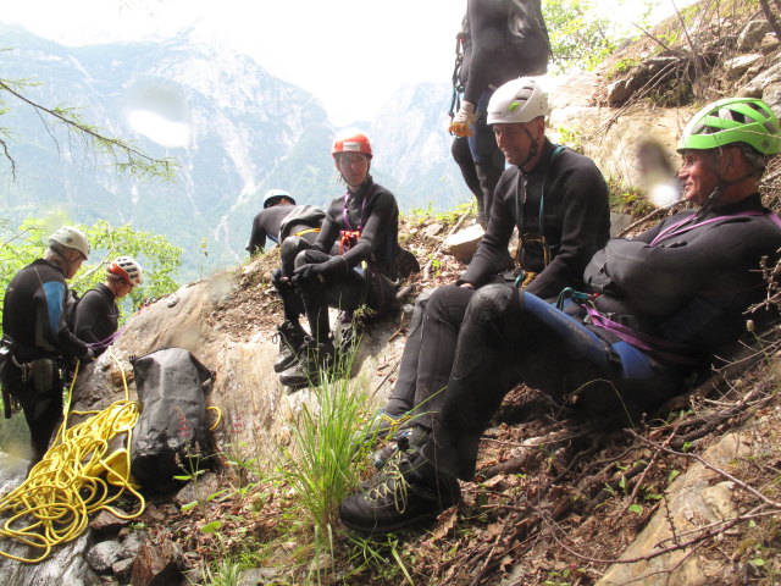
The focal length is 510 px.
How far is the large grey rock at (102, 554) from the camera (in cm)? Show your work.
Endpoints: (86, 557), (120, 556)
Physical size ≈ 23.8 cm
Size in the image = sqrt((120 - 86)^2 + (557 - 556)^2) = 34 px
Distance from the camera = focal length * physical size / size in the image = 510 * 23.8 / 34 = 357.0 cm
